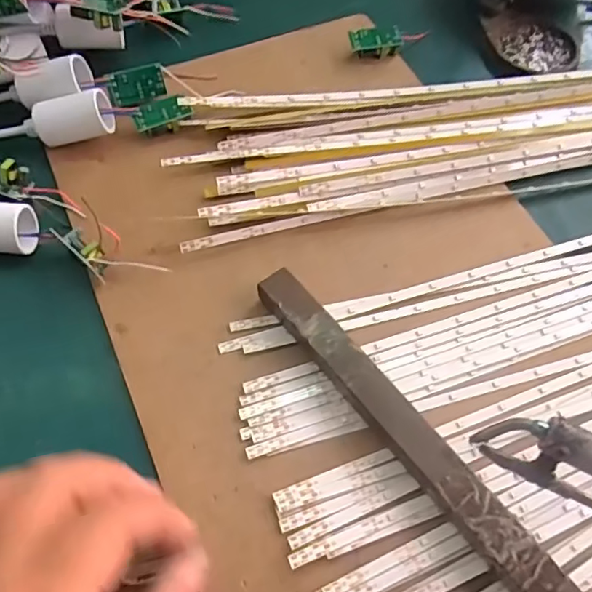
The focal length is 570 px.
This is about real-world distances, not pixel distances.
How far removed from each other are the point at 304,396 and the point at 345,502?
56 mm

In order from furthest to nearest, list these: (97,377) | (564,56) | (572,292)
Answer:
(564,56) > (572,292) > (97,377)

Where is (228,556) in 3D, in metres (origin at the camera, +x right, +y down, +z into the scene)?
(-0.031, 0.120, 0.260)

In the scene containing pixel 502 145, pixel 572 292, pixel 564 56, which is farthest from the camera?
pixel 564 56

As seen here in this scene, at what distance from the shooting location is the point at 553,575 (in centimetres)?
24.1

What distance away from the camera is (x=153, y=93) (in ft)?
1.266

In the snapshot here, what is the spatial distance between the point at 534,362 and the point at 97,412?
234 mm

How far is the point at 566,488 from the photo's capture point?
0.641 ft

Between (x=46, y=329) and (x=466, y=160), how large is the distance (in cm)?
27.5

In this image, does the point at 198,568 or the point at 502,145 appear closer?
the point at 198,568

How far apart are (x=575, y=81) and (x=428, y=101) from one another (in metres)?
0.109

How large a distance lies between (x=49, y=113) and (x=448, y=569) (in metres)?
0.340

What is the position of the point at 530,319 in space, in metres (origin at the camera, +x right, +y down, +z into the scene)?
(0.134, 0.013, 0.323)

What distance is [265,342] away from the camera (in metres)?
0.308

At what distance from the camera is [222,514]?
0.269 meters

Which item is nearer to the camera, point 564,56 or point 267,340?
point 267,340

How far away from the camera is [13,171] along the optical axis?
347 millimetres

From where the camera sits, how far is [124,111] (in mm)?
373

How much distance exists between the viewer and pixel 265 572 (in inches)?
10.11

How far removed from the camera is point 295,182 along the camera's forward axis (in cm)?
34.8

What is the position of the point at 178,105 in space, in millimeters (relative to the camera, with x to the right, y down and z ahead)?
(-78, -126, 374)

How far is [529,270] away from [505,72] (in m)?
0.170

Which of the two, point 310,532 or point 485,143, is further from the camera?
point 485,143
